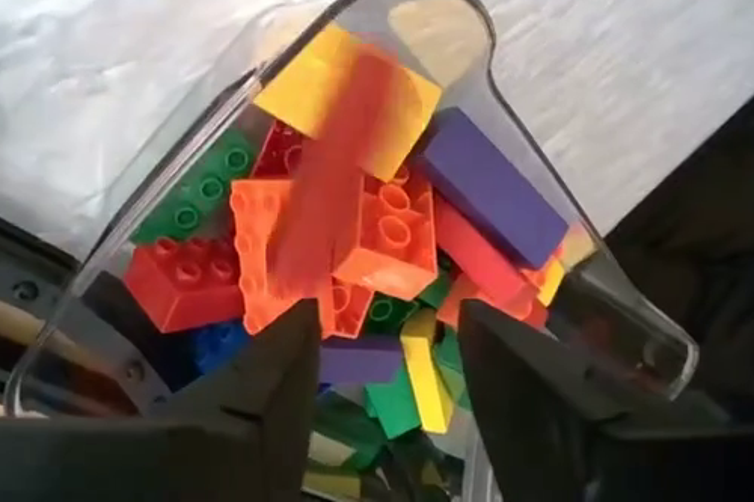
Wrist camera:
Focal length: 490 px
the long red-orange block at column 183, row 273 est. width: 4.2cm
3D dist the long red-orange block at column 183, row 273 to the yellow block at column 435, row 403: 16.5cm
